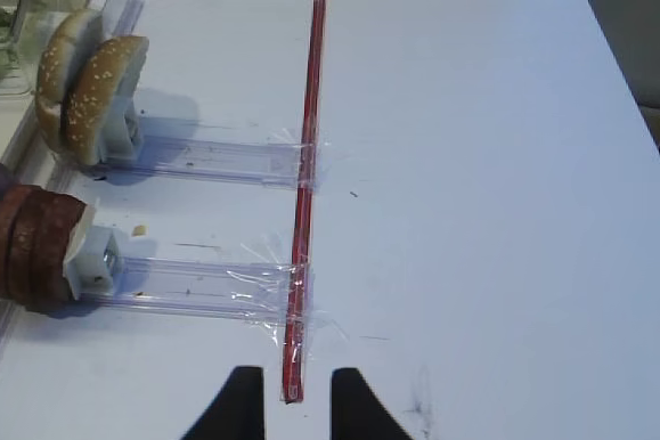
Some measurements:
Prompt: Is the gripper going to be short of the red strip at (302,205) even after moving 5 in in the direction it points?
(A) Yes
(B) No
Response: (A) Yes

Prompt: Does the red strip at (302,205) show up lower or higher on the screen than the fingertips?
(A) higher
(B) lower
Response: (A) higher

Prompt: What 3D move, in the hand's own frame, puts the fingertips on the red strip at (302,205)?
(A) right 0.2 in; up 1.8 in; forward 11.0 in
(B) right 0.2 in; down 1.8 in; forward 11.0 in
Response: (B) right 0.2 in; down 1.8 in; forward 11.0 in

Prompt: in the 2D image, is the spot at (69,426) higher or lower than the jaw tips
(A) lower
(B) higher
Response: (A) lower

